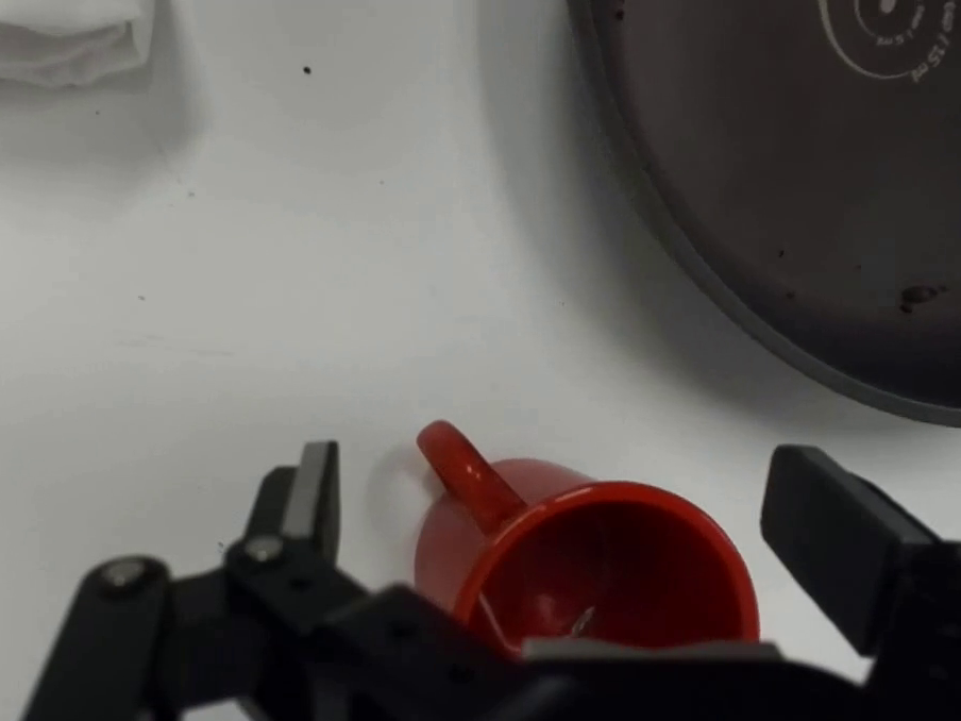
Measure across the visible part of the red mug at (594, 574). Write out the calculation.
Physical span ≈ 10.6 cm
Endpoints: (424, 521), (758, 626)
Span in the image = √((758 − 424)² + (626 − 521)²) = 350 px
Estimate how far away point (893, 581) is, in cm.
12.4
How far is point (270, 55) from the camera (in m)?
0.27
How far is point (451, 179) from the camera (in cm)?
28.0
